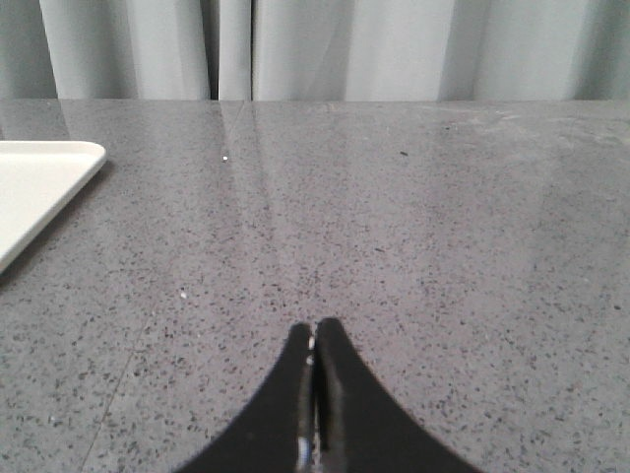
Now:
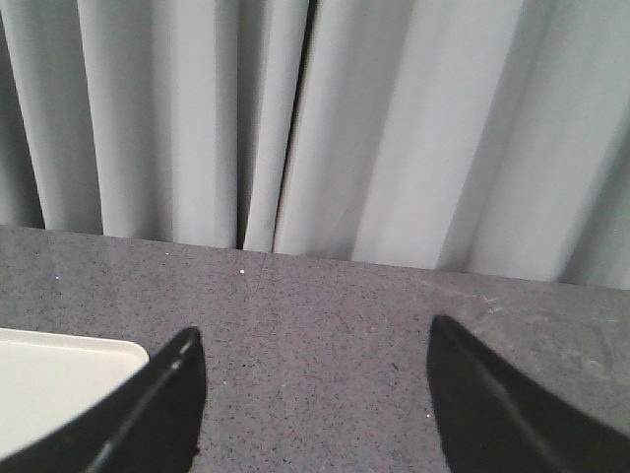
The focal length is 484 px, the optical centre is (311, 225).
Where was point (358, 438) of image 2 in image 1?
[367, 198]
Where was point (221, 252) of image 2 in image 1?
[193, 102]
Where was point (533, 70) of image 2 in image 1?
out of view
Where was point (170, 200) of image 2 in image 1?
[129, 53]
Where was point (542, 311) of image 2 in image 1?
[564, 115]
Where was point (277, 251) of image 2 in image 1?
[256, 99]
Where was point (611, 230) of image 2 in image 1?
[626, 29]
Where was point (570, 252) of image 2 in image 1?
[585, 61]
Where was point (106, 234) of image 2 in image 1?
[61, 97]
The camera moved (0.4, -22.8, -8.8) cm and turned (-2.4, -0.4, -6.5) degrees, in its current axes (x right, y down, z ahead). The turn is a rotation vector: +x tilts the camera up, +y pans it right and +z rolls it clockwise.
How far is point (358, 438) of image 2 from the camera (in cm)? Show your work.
Same point in image 1: (367, 198)
Lens distortion: small
With the camera's turn undone = (367, 198) rotated by (2.4, 0.4, 6.5) degrees = (374, 184)
Disparity in y = 184 - 438 = -254 px
Pixels from centre = 184 - 225 = -41 px
Depth = (focal length * move down - pixels from centre * move ahead) / disparity = (484 * (-22.8) - (-41) * (-8.8)) / (-254) = (-11035.2 - 360.8) / (-254) = -11396 / (-254) = 44.9 cm
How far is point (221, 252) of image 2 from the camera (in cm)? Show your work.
Same point in image 1: (193, 102)
Lens distortion: small
With the camera's turn undone = (193, 102) rotated by (2.4, 0.4, 6.5) degrees = (211, 68)
Disparity in y = 68 - 252 = -184 px
Pixels from centre = 68 - 225 = -157 px
Depth = (focal length * move down - pixels from centre * move ahead) / disparity = (484 * (-22.8) - (-157) * (-8.8)) / (-184) = (-11035.2 - 1381.6) / (-184) = -12416.8 / (-184) = 67.5 cm
